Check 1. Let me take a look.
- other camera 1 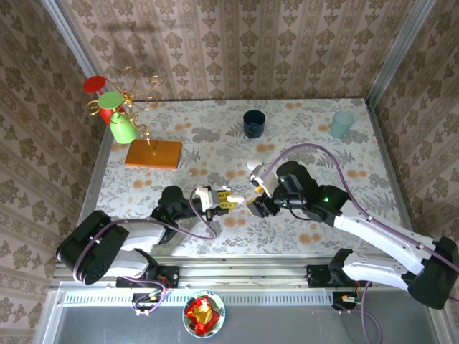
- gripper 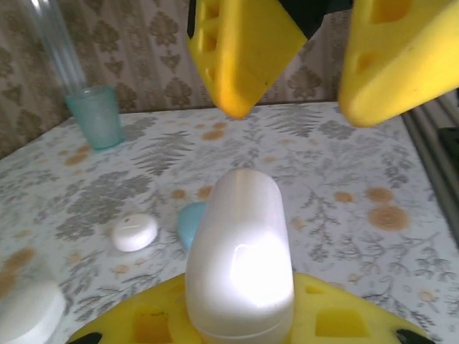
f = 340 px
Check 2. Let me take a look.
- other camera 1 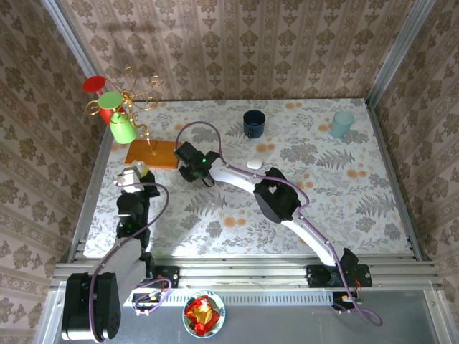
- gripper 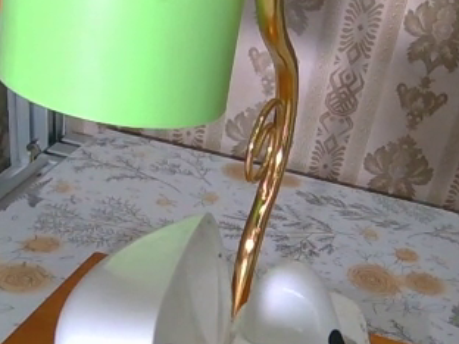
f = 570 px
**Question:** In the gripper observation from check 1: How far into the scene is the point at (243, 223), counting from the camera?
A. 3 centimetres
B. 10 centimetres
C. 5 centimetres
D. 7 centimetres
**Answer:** D

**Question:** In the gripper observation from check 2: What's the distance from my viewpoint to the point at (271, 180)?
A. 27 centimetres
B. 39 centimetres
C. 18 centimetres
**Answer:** A

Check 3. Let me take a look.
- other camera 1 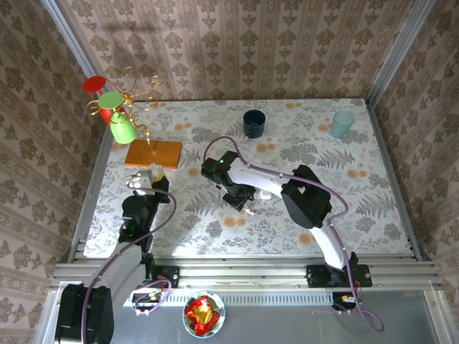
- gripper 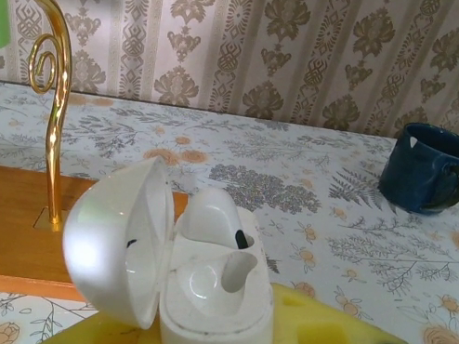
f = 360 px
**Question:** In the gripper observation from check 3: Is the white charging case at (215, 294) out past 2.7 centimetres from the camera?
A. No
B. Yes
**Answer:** B

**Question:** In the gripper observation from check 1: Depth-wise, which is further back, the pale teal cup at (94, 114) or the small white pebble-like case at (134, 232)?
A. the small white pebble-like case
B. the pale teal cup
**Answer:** B

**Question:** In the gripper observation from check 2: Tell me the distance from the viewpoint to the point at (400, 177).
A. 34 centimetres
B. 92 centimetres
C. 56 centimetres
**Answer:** C

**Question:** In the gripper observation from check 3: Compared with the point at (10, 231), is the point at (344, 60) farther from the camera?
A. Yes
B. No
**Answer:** A

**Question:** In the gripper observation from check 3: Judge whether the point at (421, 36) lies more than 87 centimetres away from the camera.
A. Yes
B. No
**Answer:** B

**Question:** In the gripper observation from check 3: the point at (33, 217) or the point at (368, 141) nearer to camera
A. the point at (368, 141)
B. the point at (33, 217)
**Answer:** B

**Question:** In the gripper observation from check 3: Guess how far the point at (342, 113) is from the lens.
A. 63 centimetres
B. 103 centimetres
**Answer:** A

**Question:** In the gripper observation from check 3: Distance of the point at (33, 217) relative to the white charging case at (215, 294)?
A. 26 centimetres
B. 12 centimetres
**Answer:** A

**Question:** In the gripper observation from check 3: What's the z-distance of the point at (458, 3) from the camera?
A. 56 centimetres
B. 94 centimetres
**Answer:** A

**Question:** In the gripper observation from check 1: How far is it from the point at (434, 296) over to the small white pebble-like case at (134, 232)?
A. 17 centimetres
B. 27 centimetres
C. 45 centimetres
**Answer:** B

